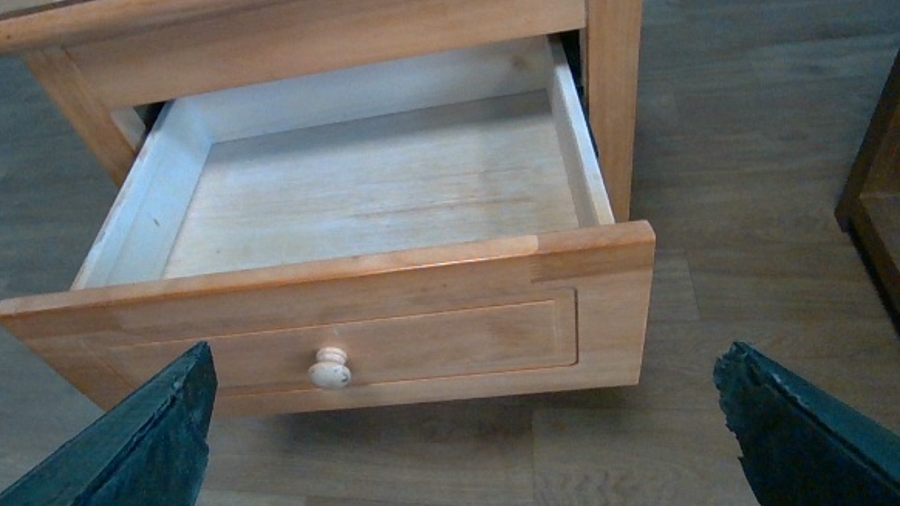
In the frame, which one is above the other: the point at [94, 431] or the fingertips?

The fingertips appear above the point at [94, 431] in the frame.

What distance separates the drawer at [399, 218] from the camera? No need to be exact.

I'd say 19 inches.

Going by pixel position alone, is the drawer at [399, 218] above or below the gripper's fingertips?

In the photo, the drawer at [399, 218] is above the gripper's fingertips.

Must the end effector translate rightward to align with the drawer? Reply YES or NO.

NO

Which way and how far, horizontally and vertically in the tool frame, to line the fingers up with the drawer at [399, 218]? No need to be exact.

It's 1 inch to the left and 7 inches down.

